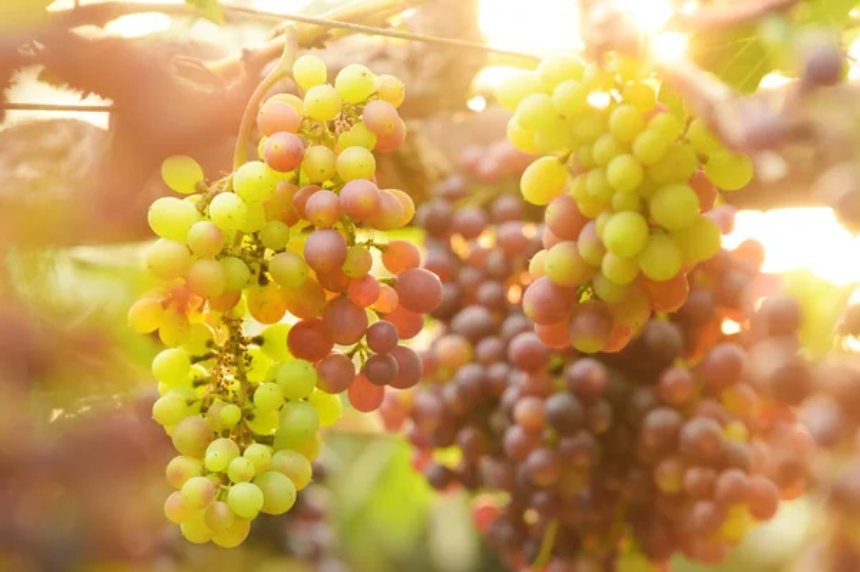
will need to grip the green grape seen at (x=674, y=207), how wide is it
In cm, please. about 2 centimeters
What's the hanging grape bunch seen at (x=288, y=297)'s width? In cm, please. about 11 centimeters
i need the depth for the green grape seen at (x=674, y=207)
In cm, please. about 60 centimeters
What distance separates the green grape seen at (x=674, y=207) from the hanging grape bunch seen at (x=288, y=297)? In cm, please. about 15 centimeters
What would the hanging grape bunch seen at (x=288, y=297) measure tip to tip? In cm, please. about 19 centimeters
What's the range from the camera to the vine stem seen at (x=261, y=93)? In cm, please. about 65 centimeters
